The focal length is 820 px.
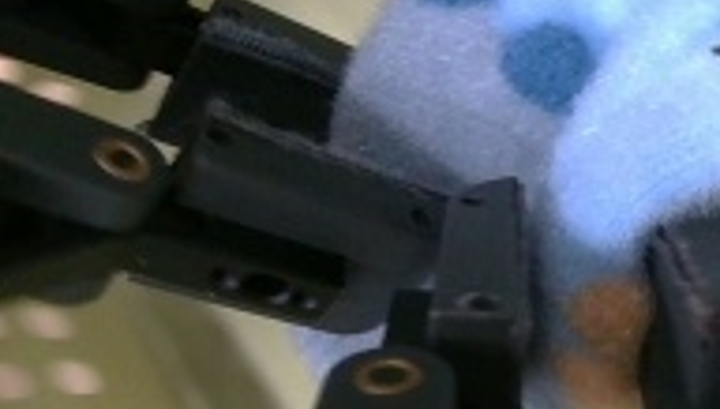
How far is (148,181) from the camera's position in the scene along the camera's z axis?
0.282ft

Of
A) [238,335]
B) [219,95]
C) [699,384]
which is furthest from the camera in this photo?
[238,335]

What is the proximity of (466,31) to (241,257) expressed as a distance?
38 mm

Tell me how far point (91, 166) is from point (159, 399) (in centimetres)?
12.0

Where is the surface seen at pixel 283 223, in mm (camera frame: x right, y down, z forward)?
(-8, 2, 96)

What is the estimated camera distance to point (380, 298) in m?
0.103

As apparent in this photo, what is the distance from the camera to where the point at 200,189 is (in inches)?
3.62

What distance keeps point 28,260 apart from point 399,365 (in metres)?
0.038

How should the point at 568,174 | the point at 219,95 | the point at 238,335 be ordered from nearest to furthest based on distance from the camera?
the point at 568,174 → the point at 219,95 → the point at 238,335

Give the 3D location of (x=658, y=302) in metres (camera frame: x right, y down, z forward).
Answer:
(0.032, 0.010, 0.083)

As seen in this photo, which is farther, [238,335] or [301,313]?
[238,335]

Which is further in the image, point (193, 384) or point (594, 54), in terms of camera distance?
point (193, 384)

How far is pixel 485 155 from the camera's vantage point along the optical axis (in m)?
0.101

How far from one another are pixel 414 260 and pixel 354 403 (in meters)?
0.028

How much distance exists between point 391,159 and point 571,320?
0.030 metres

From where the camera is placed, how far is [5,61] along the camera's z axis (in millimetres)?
162

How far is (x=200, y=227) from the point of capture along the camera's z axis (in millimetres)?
94

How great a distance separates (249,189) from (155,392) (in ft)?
0.373

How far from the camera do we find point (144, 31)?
11.6 cm

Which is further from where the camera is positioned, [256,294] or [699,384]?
[256,294]

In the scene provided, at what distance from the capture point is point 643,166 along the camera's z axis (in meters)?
0.086

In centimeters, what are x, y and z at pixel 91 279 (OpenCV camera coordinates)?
(-2.7, 0.8, 9.0)

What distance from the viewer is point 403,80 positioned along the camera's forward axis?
0.322ft
